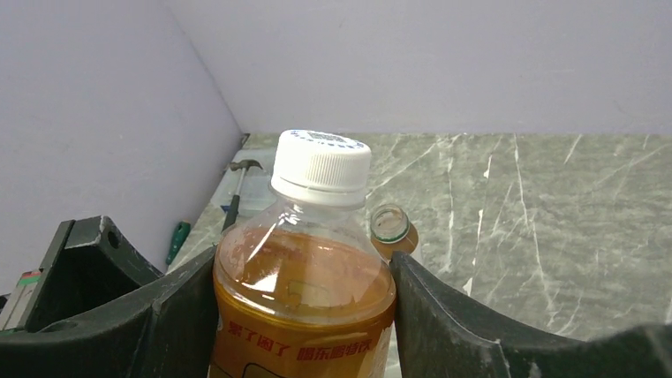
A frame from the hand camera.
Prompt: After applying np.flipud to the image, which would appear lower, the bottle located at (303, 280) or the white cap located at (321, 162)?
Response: The white cap

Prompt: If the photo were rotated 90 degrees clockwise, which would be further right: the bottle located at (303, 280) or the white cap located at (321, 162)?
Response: The white cap

